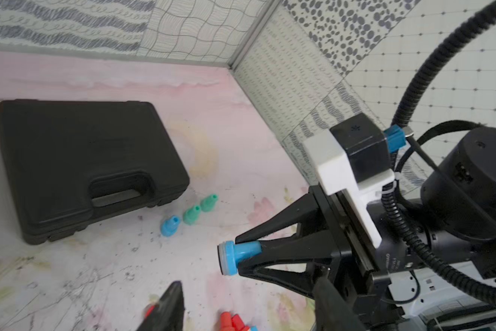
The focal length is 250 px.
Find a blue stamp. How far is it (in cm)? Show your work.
Location: (238, 256)
Edge pixels: (219, 259), (255, 255)
Apparent span = √((255 − 219)² + (259 − 255)²) = 36 px
True span ≈ 3.0 cm
Distance from the camera = focal length × true span / apparent span = 250 × 3.0 / 36 = 20.8 cm
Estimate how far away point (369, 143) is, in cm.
15.4
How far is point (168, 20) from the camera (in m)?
0.661
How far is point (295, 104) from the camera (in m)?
0.886
